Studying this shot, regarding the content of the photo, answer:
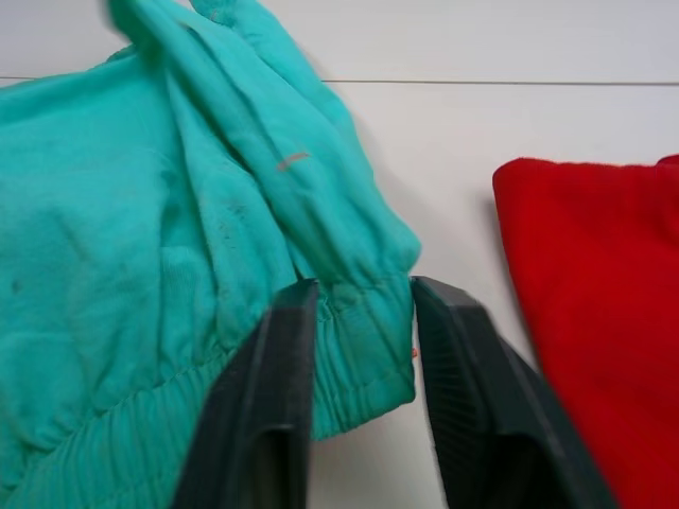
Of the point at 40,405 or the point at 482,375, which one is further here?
the point at 40,405

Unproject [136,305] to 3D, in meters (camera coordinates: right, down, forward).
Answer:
(-0.052, 0.014, 0.107)

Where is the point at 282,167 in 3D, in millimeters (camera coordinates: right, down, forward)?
(-16, -23, 116)

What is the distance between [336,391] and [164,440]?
41 mm

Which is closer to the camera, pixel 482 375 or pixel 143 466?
pixel 482 375

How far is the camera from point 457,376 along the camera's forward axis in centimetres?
6.9

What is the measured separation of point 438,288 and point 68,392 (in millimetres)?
94

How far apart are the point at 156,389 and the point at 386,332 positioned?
5.7cm

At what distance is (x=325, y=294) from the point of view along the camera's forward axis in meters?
0.104

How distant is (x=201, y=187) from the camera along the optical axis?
121 mm

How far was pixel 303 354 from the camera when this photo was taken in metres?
0.070

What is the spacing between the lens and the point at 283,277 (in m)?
0.110

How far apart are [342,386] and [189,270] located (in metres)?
0.052

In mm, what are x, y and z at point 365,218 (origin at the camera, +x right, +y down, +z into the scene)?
(7, -8, 106)

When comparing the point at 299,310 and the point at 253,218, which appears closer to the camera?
the point at 299,310

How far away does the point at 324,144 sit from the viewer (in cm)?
11.8

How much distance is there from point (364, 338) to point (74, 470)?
72 mm

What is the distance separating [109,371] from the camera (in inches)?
4.07

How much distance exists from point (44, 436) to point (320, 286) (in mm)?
77

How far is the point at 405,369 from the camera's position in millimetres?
95

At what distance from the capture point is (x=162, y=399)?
0.098 m
